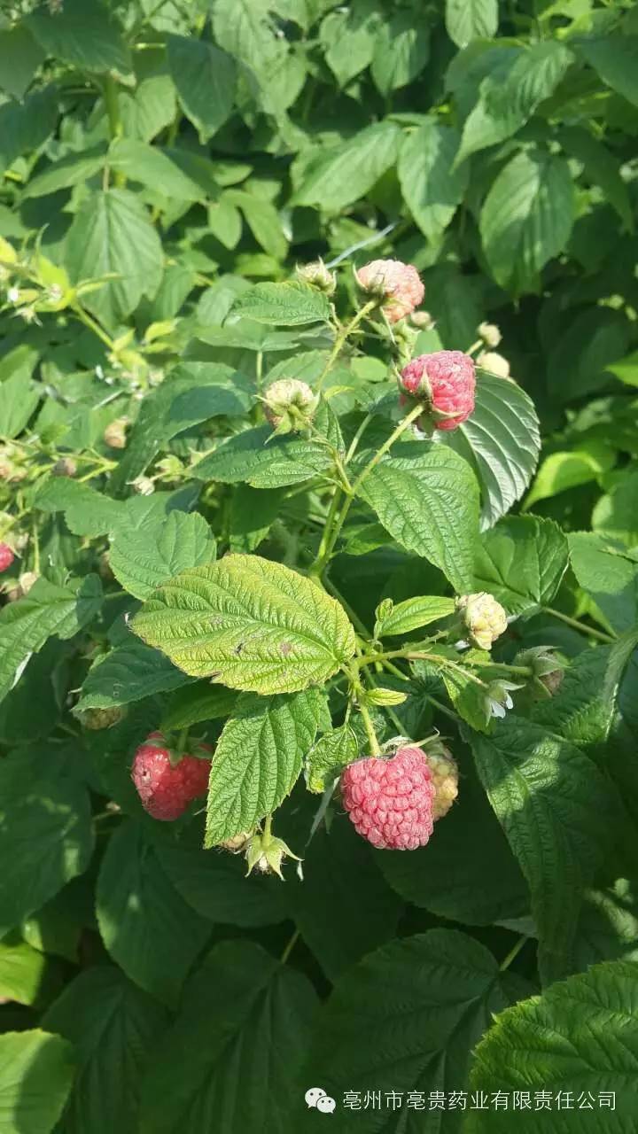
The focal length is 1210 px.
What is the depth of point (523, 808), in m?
0.279
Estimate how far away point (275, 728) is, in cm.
26.1
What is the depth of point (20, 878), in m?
0.391
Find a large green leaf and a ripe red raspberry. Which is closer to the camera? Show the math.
Large green leaf: at (548, 817), depth ≈ 27.9 cm
Ripe red raspberry: at (391, 800), depth ≈ 25.0 cm
Compare the depths: 25.0 < 27.9
Closer to the camera: ripe red raspberry
